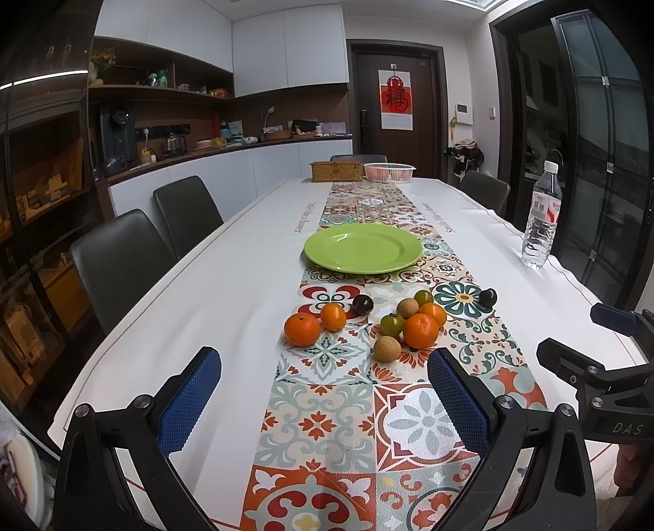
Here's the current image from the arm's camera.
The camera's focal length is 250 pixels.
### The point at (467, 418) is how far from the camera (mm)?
65

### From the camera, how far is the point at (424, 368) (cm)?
23.7

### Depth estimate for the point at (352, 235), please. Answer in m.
0.527

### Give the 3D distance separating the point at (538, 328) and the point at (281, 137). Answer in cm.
232.6

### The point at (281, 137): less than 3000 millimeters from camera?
yes

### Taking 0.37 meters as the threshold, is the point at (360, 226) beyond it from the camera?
yes

